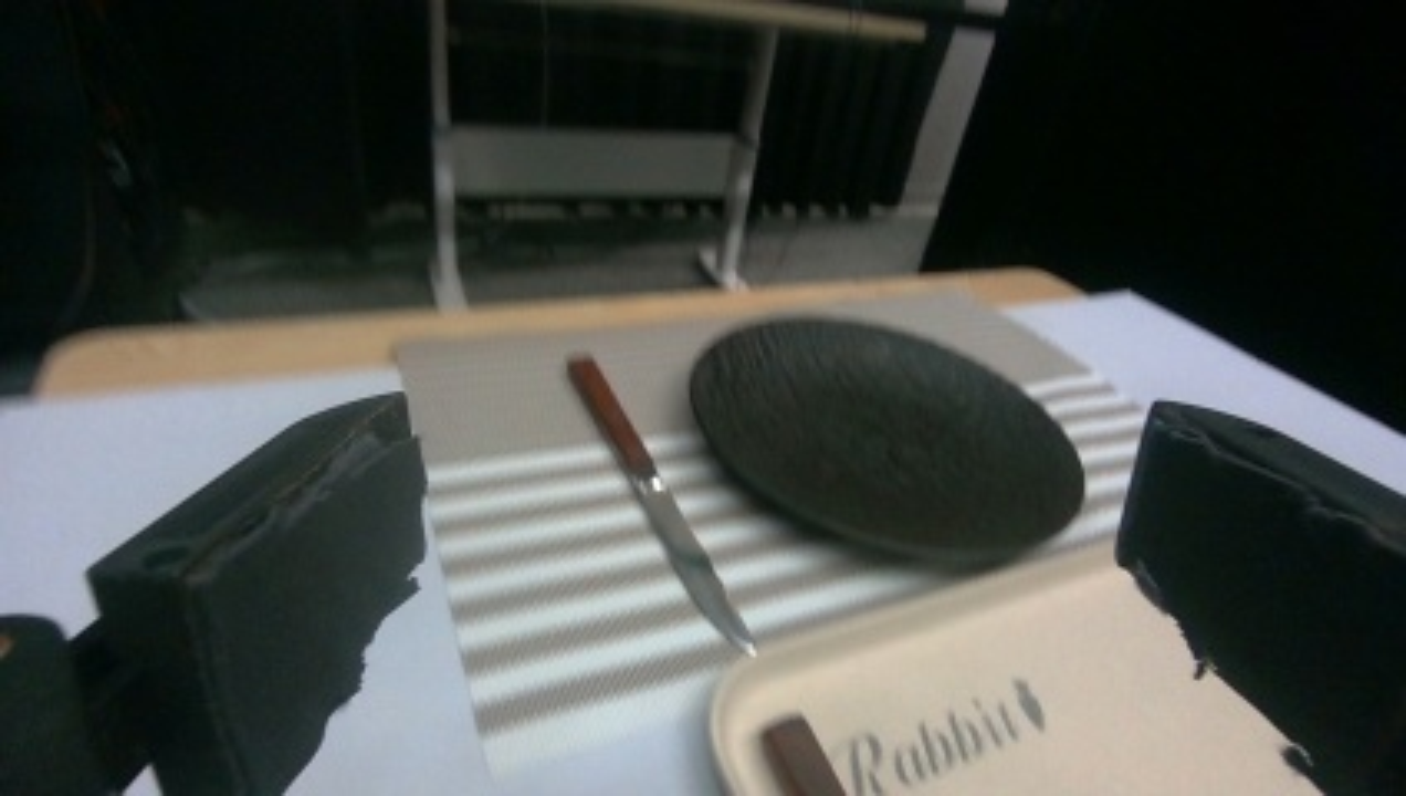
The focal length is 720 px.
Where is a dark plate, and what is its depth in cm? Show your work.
Pixel: (880, 439)
Edges: (690, 380), (1084, 498)
Apparent size = √((1084 - 690)² + (498 - 380)²) = 411 px
Actual size ≈ 20.2 cm
Distance from the camera = focal length × actual size / apparent size = 720 × 20.2 / 411 = 35.4 cm
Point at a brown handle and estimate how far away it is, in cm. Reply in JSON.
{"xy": [591, 389], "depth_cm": 38.4}
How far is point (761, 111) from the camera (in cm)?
179.3
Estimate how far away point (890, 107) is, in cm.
254.4
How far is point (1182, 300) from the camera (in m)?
1.142
